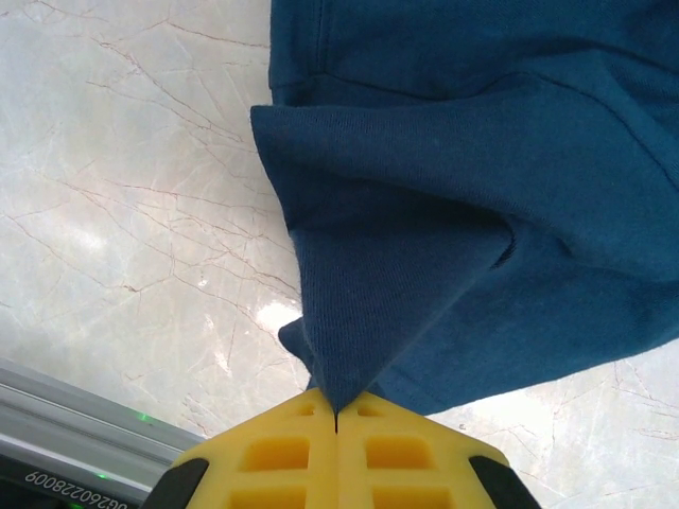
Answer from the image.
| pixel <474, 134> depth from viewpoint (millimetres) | 135 |
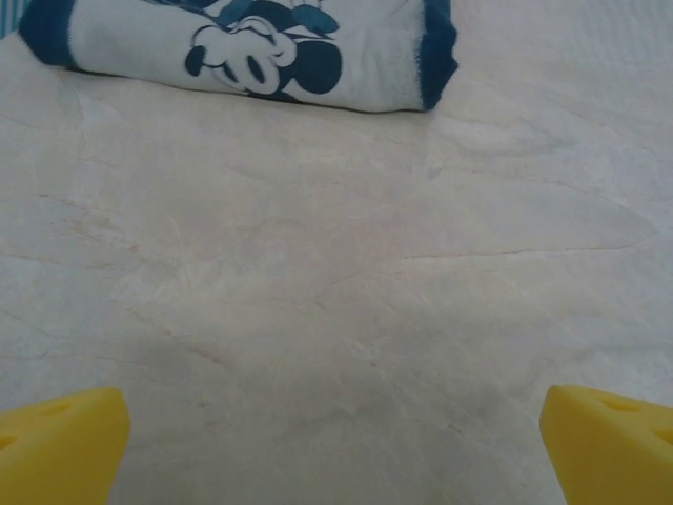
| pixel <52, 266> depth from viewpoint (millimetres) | 154 |
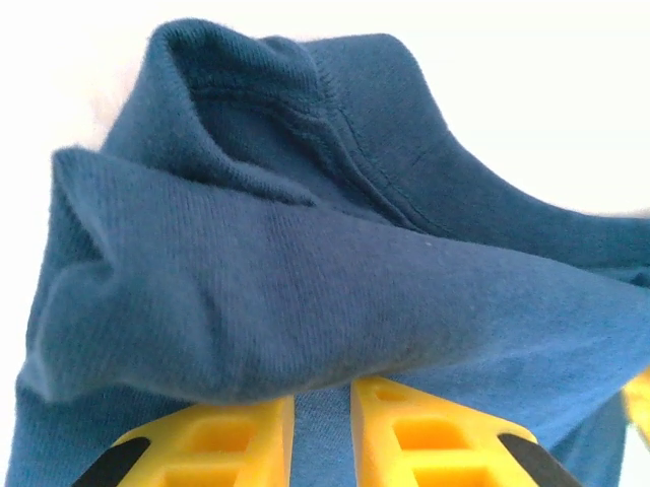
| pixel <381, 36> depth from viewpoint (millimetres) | 88 |
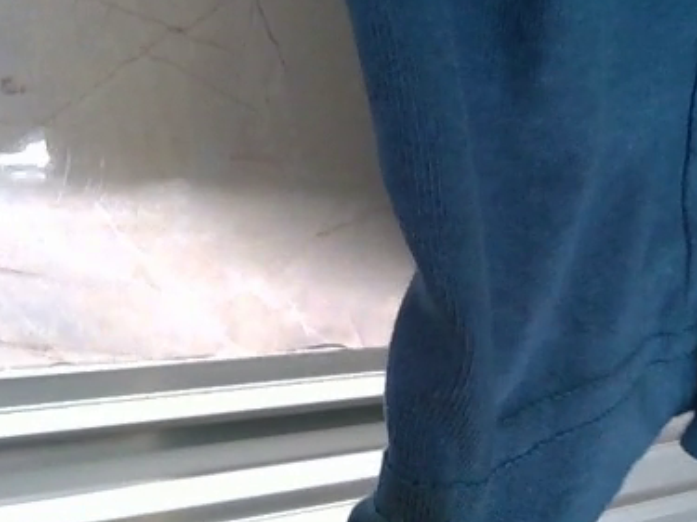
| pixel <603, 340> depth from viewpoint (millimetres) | 154 |
